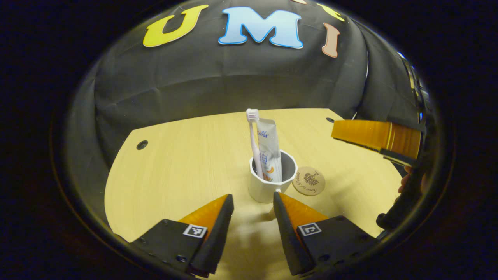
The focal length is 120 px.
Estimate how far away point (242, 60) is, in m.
0.40
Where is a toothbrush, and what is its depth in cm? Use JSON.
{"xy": [251, 112], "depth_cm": 16.6}
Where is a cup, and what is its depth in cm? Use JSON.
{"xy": [263, 188], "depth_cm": 17.6}
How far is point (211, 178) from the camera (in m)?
0.26
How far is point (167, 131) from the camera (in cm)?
38.8
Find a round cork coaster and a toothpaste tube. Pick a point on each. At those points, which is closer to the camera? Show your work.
Round cork coaster: at (308, 182), depth ≈ 26.0 cm
Toothpaste tube: at (270, 156), depth ≈ 19.0 cm
Comparison: 19.0 < 26.0
Answer: toothpaste tube
